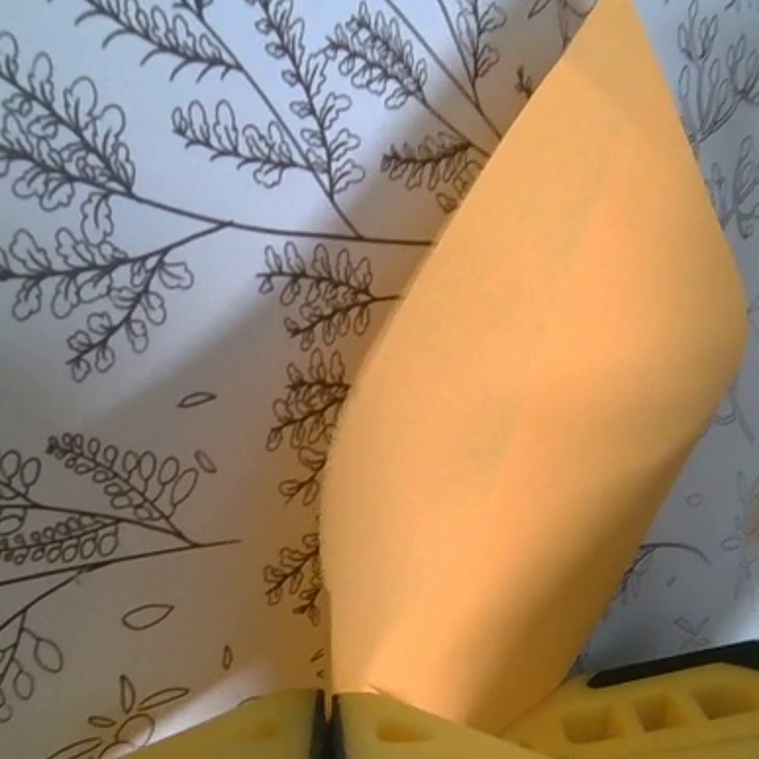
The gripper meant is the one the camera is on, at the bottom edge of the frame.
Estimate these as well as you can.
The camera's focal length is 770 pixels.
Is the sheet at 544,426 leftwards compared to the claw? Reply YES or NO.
NO.
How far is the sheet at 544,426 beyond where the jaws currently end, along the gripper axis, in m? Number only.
0.05
